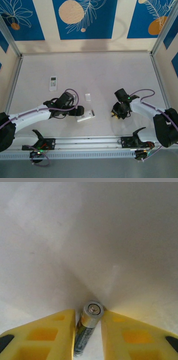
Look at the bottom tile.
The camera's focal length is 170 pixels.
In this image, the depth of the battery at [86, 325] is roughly 9 centimeters.
